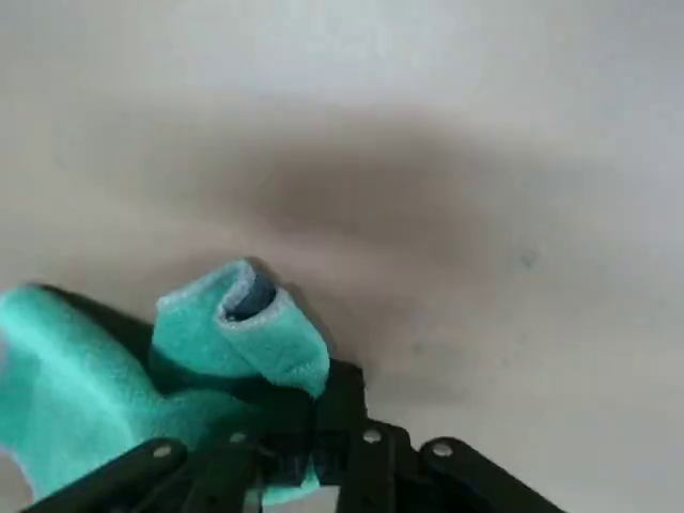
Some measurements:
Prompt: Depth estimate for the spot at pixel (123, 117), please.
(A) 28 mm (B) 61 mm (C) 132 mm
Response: C

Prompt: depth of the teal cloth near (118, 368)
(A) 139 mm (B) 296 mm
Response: A

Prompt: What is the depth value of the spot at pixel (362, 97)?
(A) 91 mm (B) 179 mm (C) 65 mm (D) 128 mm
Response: D

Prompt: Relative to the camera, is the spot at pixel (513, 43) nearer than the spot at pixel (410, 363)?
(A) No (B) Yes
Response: B

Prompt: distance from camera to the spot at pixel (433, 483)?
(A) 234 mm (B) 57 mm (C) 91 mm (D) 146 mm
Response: C

